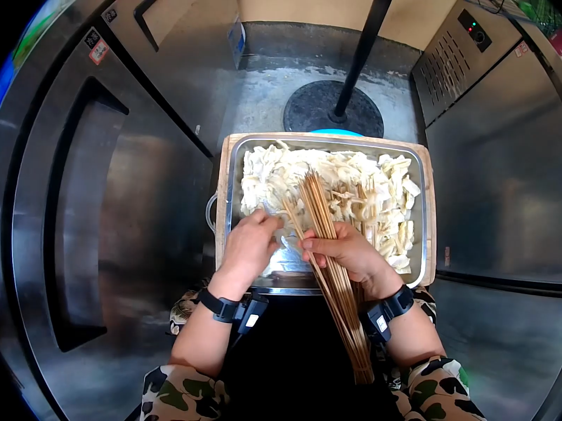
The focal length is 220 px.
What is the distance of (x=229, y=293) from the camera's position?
0.898 ft

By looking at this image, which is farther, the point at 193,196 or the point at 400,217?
the point at 193,196

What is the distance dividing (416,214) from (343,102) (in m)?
0.49

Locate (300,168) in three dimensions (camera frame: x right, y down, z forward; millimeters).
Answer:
(37, -81, 410)

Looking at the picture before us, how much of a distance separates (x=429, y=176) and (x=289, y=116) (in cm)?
57.8

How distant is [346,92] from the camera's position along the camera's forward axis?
0.62 metres

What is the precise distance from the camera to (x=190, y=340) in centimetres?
24.5

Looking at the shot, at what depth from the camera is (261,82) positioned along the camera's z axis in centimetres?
85.8

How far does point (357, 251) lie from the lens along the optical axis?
10.70 inches

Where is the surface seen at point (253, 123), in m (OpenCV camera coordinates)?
(-0.115, -0.356, 0.830)

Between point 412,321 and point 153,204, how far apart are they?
0.50m

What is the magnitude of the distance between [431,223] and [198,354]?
524 mm

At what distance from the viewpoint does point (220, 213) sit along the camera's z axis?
42.6cm

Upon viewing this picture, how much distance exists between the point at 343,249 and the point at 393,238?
0.17m

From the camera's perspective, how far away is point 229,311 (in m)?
0.27

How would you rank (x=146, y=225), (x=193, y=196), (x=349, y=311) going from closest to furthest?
(x=349, y=311) < (x=146, y=225) < (x=193, y=196)

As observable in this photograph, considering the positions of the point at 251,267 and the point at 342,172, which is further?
the point at 342,172

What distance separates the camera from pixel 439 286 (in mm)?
591

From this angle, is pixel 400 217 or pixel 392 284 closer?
pixel 392 284

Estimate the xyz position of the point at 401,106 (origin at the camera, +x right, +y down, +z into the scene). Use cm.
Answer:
(58.5, -52.3, 85.7)

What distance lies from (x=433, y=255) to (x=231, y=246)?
0.43 metres

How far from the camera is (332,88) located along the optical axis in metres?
0.81

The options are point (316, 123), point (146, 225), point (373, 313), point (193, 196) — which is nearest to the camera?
point (373, 313)
